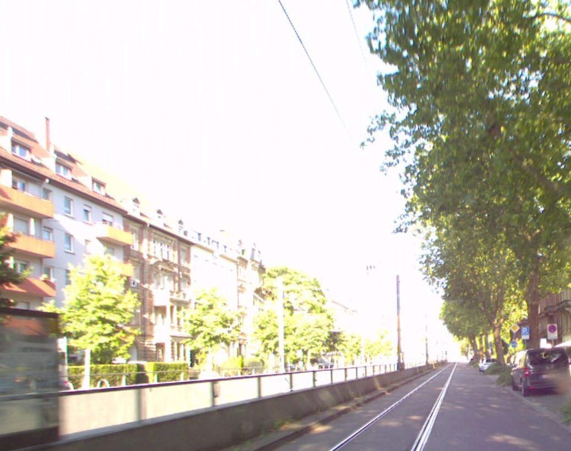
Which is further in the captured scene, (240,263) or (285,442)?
(240,263)

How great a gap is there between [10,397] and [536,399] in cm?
1835

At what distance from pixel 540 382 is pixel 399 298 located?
55.4ft

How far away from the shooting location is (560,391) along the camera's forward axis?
2013cm

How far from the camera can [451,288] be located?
4586cm

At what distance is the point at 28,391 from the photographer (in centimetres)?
519

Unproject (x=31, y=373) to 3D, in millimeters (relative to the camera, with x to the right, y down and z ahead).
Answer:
(-2132, 1323, 5308)

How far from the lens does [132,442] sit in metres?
6.87

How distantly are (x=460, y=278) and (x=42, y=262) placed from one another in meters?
30.7

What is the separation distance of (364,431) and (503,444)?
402cm

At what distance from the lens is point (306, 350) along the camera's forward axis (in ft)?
249

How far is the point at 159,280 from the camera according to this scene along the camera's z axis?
6051 cm

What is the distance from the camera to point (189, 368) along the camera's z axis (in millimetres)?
59971

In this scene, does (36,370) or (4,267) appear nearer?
(36,370)

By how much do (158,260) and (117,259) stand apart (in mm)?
6967

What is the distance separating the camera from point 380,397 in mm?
21181

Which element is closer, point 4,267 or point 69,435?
point 69,435

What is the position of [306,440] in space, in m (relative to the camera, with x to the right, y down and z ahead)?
(0.37, 4.31, 10.72)

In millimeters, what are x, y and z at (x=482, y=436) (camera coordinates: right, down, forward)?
(3965, 4208, 9964)

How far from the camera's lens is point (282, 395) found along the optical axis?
34923mm

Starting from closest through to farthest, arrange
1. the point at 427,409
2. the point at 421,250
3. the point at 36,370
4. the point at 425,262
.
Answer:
the point at 36,370 < the point at 427,409 < the point at 421,250 < the point at 425,262

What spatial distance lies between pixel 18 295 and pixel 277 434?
27.8 metres

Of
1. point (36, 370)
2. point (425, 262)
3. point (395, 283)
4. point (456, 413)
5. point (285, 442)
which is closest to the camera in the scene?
point (36, 370)
